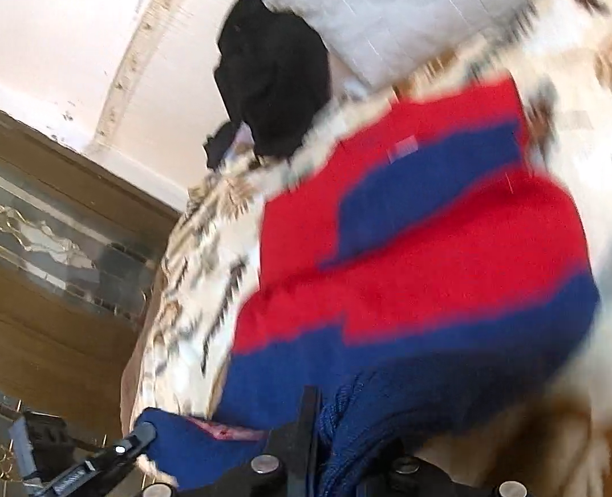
From the lens, the spot at (230, 192) is about 82.1 centimeters away.
Of the pair the spot at (473, 321) and the spot at (479, 471), the one farther out is the spot at (473, 321).
From where the picture was taken, the spot at (287, 180) is about 63.8 centimeters away.
The range from the camera to the spot at (577, 339) is 14.5 centimeters.
